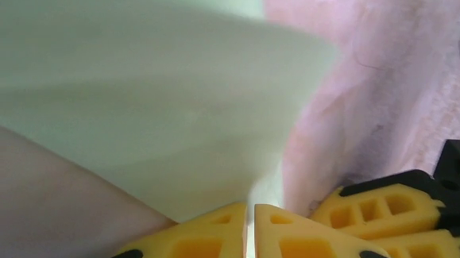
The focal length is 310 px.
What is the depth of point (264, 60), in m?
0.082
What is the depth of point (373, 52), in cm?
12.5
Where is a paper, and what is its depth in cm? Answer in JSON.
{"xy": [144, 86], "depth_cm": 6.0}
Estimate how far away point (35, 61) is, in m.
0.046
